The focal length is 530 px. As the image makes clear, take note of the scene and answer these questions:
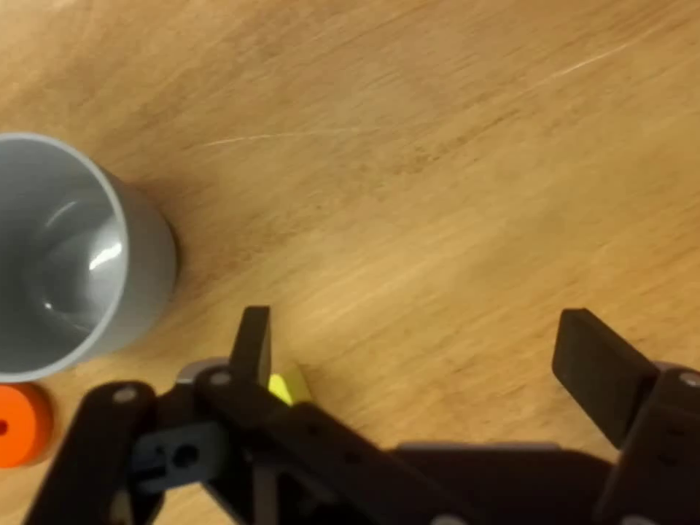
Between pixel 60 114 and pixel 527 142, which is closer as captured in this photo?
pixel 527 142

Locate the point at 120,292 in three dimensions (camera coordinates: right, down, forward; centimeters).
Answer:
(-7.5, 1.0, 16.9)

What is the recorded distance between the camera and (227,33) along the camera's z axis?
236 millimetres

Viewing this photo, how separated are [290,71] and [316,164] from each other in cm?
4.3

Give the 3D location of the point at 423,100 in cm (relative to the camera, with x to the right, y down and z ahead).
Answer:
(3.0, -6.7, 22.4)

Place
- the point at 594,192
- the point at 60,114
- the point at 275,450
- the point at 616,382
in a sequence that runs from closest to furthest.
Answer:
the point at 275,450 → the point at 616,382 → the point at 594,192 → the point at 60,114

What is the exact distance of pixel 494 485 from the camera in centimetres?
8.9

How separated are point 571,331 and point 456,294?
0.063m

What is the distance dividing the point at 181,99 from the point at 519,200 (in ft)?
0.496

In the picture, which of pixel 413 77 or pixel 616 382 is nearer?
pixel 616 382

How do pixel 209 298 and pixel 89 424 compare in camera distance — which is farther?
pixel 209 298

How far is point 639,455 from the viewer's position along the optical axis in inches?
3.48

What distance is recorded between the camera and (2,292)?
0.214 meters

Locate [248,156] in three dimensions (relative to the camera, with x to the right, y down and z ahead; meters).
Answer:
(-0.044, -0.046, 0.230)

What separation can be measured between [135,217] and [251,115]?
75 millimetres

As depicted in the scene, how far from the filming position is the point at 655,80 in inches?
8.50

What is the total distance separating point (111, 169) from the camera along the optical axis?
0.776ft

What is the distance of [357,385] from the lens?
217 millimetres

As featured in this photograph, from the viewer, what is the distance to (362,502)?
74mm

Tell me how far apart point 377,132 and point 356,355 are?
93 millimetres

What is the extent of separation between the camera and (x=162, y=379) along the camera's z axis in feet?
0.741

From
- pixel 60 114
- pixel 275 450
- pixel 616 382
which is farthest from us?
pixel 60 114

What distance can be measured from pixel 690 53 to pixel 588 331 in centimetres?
13.7
